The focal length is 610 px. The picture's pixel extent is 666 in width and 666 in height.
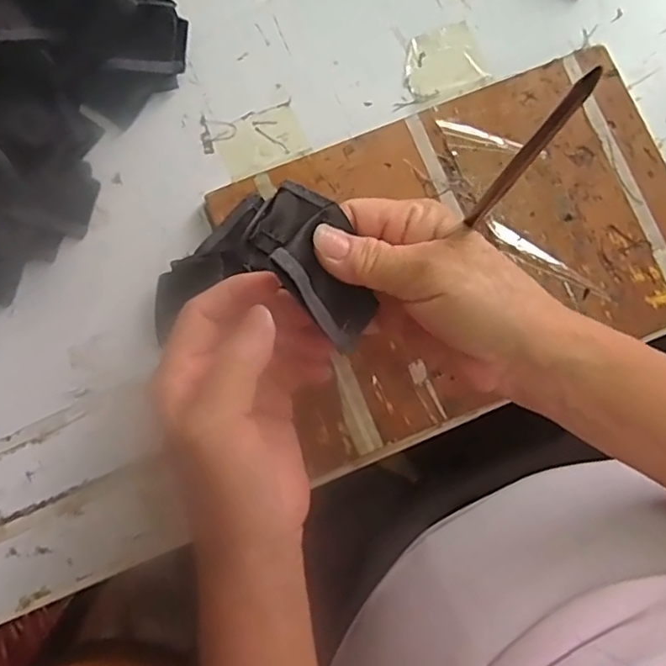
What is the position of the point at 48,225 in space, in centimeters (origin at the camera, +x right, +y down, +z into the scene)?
(-17.6, -6.7, 36.8)

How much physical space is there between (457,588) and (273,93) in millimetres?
307

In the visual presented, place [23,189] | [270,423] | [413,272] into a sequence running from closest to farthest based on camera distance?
[413,272] → [270,423] → [23,189]

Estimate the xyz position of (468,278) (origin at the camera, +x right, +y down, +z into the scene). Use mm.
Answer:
(56, -23, 251)

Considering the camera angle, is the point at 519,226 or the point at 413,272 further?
the point at 519,226

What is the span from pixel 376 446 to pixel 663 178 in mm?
241

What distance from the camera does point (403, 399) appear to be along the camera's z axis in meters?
0.37

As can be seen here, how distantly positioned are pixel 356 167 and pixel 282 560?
22.2cm

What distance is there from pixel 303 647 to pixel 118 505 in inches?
5.96

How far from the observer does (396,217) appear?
0.28 meters

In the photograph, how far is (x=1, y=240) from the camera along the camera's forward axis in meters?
0.36

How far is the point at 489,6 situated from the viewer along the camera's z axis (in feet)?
1.26

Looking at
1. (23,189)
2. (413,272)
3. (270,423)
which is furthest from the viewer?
(23,189)

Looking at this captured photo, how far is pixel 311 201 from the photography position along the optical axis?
36.0cm

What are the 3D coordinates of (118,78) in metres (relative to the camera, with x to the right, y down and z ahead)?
(-0.137, -0.162, 0.366)

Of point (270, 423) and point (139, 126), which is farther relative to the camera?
point (139, 126)

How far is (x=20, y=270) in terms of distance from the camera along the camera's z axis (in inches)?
14.52

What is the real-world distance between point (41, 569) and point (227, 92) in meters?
0.31

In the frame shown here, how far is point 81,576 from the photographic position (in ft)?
1.23

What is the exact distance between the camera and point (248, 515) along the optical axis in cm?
25.1

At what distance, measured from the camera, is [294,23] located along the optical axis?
1.255 feet
